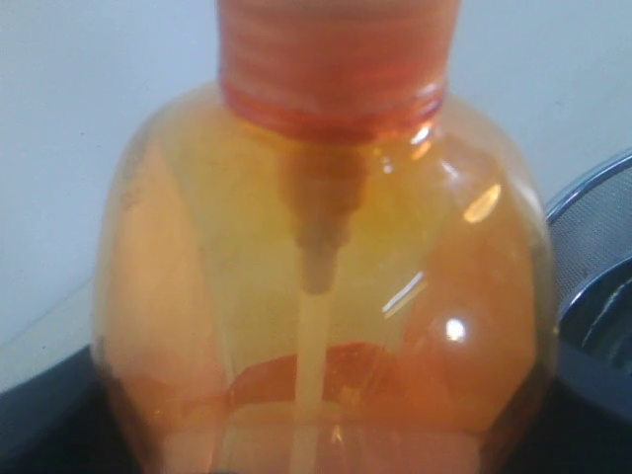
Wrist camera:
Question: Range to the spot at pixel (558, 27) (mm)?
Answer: 426 mm.

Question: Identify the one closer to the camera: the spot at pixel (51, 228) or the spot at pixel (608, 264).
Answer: The spot at pixel (608, 264).

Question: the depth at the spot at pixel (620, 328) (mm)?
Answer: 173 mm.

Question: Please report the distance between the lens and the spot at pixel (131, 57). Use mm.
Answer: 373 mm.

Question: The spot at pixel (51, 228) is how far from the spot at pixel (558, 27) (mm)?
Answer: 460 mm.

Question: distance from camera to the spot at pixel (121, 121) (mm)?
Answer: 390 mm.

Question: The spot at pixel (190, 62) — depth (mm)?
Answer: 401 mm.

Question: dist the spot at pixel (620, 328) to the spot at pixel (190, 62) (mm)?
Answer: 350 mm.

